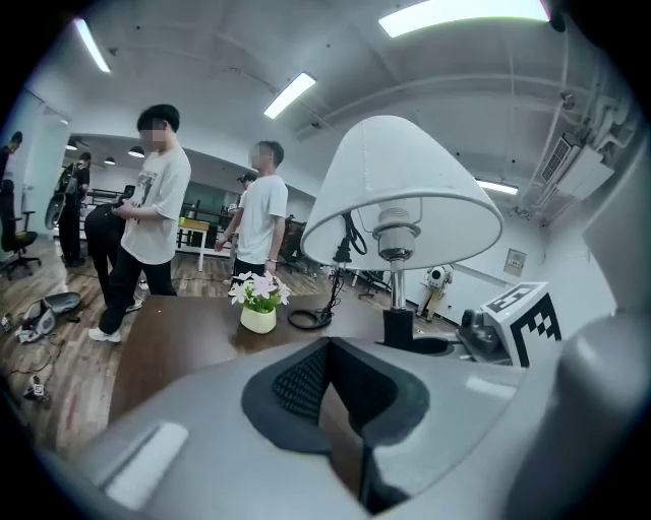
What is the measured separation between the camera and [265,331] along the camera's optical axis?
478 mm

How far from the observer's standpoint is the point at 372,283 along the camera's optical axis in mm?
4108

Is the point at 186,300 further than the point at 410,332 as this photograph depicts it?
Yes

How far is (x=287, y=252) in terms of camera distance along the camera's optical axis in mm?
3550

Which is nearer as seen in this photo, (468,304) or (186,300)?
(186,300)

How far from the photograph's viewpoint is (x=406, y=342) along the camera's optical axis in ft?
0.472

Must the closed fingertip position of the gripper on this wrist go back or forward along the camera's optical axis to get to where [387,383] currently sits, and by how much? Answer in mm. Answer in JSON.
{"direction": "back", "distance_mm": 57}

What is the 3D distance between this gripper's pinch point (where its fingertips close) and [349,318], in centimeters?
70.1

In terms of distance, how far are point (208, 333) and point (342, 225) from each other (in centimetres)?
49.4

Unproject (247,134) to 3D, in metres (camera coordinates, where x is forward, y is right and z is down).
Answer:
(2.576, -1.756, -2.835)

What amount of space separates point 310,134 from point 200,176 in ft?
9.221

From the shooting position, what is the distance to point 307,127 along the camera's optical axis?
105.23 inches

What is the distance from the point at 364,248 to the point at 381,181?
172mm

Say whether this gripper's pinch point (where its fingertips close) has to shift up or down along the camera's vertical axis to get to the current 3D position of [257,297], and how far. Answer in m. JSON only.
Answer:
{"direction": "down", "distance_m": 0.059}

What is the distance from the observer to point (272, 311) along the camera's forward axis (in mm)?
496

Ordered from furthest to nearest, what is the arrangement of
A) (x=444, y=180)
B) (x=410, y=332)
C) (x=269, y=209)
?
(x=269, y=209) > (x=410, y=332) > (x=444, y=180)

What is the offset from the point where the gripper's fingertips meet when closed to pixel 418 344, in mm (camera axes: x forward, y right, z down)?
(44, 100, 45)

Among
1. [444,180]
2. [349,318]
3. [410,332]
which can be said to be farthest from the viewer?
[349,318]

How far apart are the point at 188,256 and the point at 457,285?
5819mm

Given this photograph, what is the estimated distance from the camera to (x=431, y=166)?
0.079 metres

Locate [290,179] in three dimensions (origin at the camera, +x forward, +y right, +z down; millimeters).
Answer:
(3689, -971, -2200)

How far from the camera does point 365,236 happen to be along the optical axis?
0.807 feet

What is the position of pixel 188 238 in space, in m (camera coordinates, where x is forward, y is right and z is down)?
(2.511, -2.853, -0.506)

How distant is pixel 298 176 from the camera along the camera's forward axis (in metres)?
3.756

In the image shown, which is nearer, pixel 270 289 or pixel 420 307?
pixel 270 289

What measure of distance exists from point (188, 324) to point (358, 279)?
381.1 centimetres

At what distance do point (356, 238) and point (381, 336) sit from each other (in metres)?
0.614
